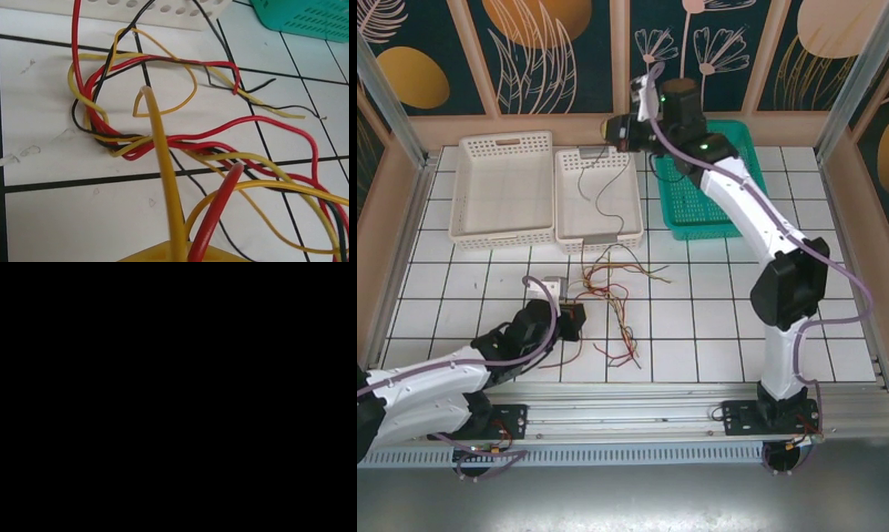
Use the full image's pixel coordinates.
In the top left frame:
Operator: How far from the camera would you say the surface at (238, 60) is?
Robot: It's 296 millimetres away.
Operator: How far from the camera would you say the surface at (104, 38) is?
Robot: It's 227 millimetres away.
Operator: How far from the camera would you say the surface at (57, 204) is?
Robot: It's 156 millimetres away.
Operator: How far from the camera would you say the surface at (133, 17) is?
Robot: It's 240 millimetres away.
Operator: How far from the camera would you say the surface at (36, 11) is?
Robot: It's 208 millimetres away.
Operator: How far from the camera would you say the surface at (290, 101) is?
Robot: It's 306 millimetres away.
